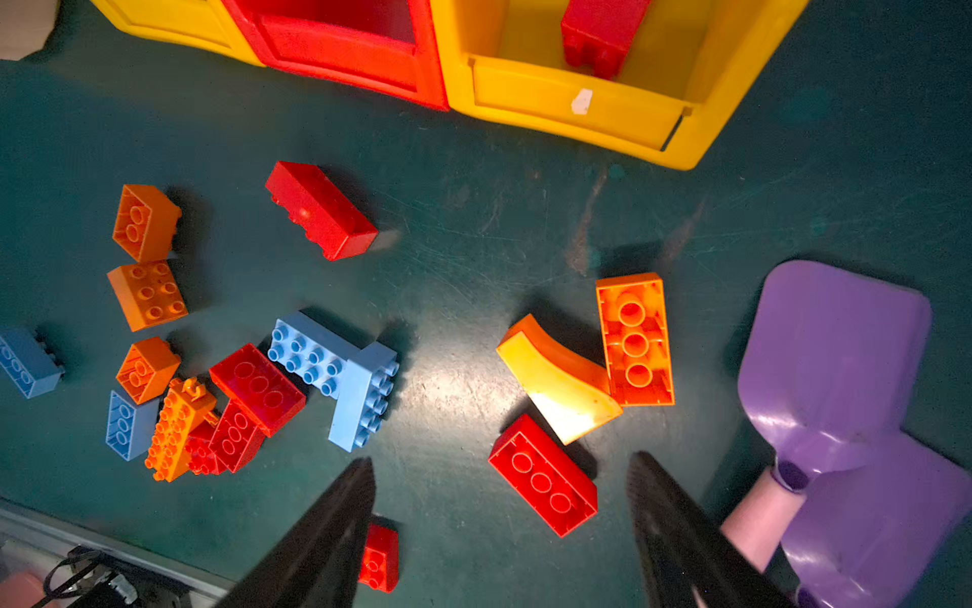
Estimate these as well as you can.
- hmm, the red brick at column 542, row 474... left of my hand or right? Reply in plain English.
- It's right for the red brick at column 542, row 474.
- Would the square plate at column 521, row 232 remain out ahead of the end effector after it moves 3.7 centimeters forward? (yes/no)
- I can't answer that: there isn't a square plate in the photo.
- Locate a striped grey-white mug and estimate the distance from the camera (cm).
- I can't answer that: there isn't a striped grey-white mug in the photo.
